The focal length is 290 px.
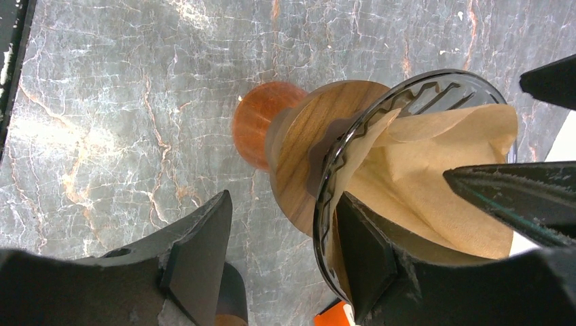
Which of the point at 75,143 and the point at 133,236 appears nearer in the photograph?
the point at 75,143

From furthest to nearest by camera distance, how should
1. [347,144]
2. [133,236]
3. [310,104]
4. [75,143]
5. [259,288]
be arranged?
[259,288] > [133,236] > [75,143] > [310,104] > [347,144]

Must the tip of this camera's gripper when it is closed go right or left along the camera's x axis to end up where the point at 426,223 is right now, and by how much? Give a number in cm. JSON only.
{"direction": "right", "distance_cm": 7.3}

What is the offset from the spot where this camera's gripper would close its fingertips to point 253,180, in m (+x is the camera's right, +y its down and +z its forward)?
(-0.033, 0.001, 0.159)

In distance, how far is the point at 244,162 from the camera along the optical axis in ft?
0.982

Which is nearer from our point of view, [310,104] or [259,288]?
[310,104]

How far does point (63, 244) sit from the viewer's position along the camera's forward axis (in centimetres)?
25.7

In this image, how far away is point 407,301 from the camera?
6.4cm

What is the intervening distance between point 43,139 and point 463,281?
29.0cm

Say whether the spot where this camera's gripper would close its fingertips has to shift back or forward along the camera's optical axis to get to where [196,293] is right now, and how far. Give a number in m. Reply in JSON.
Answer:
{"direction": "back", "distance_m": 0.057}

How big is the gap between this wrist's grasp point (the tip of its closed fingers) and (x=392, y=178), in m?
0.058

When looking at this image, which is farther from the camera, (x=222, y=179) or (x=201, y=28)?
(x=222, y=179)

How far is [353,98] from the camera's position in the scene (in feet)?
0.530

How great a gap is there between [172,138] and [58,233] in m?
0.126

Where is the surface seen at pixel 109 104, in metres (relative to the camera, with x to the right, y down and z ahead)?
(-0.146, -0.049, 0.240)

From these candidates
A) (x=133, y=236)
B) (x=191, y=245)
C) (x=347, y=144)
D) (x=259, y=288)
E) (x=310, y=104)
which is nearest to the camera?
(x=191, y=245)

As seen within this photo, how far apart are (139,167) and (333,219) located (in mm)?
206

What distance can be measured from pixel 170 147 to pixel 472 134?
0.767 ft

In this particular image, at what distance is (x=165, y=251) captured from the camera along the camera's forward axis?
7.6cm

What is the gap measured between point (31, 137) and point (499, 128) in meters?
0.310

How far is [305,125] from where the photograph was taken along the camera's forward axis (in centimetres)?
15.6

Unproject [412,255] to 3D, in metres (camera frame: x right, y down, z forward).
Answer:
(0.030, 0.022, 0.070)

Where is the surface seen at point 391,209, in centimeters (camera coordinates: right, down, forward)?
(5.5, 2.4, 15.4)

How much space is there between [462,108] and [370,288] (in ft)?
0.316

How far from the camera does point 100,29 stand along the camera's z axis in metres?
0.224

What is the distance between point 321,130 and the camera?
0.525 ft

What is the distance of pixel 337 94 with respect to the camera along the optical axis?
0.158 m
